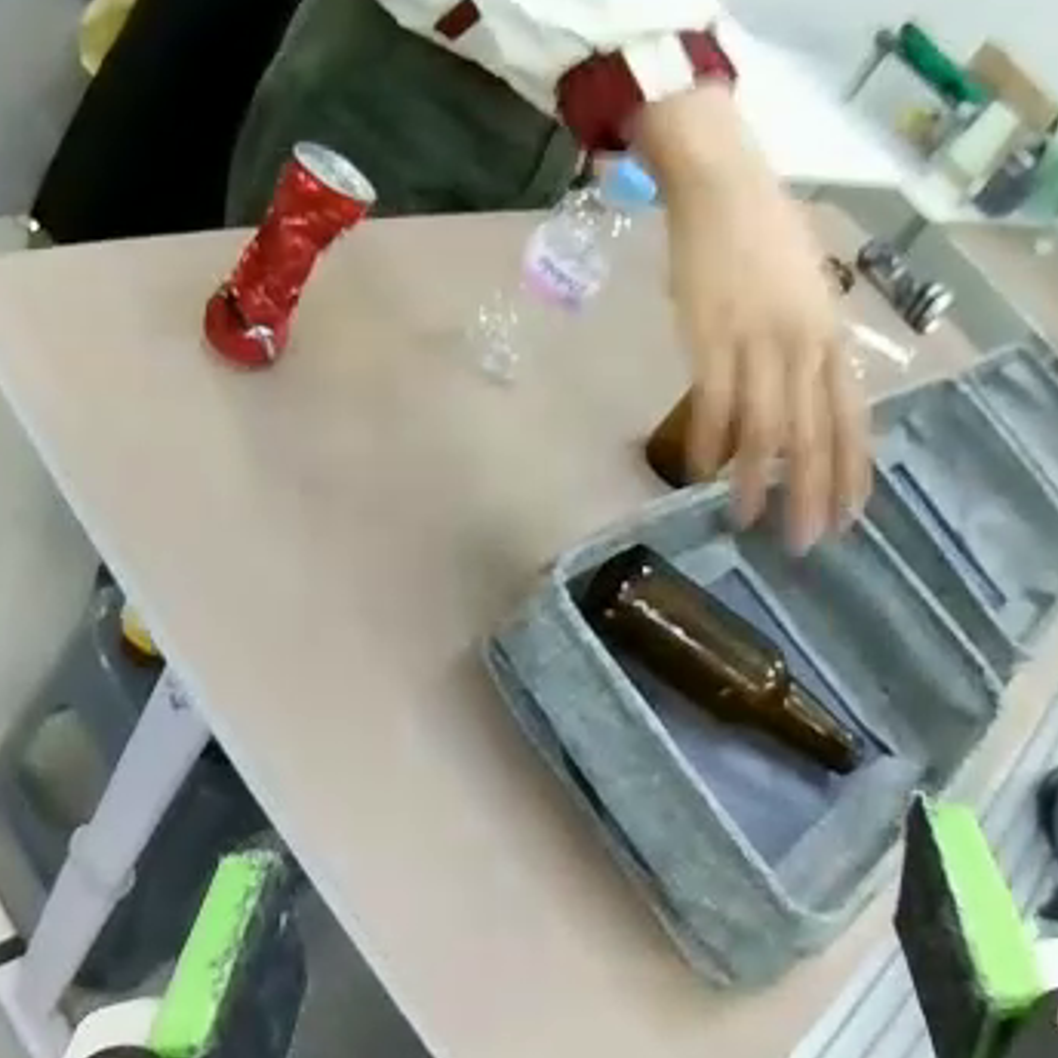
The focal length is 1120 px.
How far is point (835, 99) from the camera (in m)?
2.24
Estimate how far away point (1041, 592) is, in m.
0.88
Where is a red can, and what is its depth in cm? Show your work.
Pixel: (290, 256)
Opposite edges: (231, 361), (342, 158)
Size in pixels = √((342 − 231)² + (361 − 158)²) = 231 px
Actual size ≈ 13.1 cm
Distance = focal length × actual size ÷ size in pixels = 1120 × 13.1 ÷ 231 = 63.5 cm
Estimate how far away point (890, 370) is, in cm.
109.2
